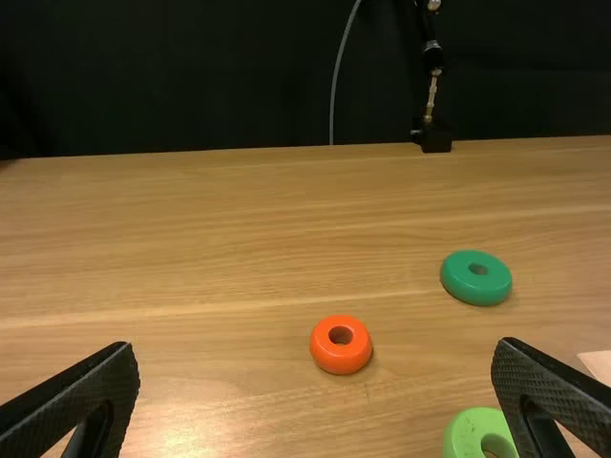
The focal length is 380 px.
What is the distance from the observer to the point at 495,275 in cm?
31.3

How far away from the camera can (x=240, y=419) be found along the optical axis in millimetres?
227

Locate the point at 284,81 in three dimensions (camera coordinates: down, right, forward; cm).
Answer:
(-25.3, -4.2, 64.7)

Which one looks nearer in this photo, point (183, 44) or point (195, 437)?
point (195, 437)

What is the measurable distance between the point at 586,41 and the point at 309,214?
2.098 feet

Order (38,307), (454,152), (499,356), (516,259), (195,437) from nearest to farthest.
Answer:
(499,356) < (195,437) < (38,307) < (516,259) < (454,152)

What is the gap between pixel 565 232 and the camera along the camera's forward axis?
0.402 m

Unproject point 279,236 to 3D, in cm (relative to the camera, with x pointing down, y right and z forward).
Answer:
(0.9, -3.1, 39.2)

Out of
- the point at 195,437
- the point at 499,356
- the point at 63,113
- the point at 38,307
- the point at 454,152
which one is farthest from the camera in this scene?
the point at 63,113

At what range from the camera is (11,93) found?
60.9 centimetres

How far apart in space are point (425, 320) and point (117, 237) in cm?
31.5

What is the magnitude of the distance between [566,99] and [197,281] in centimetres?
77.3

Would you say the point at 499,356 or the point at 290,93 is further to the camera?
the point at 290,93

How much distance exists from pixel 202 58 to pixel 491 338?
1.915 feet

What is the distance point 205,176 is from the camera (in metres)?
0.511

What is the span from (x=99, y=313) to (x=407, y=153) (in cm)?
46.9

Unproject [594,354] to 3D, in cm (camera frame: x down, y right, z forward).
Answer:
(8.5, 19.0, 24.6)

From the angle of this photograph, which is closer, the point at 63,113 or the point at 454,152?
the point at 454,152

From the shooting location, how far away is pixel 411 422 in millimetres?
226

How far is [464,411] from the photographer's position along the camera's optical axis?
0.696 feet

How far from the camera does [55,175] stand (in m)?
0.513

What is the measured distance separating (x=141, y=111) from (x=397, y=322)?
57.4 centimetres

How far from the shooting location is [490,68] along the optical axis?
680 mm
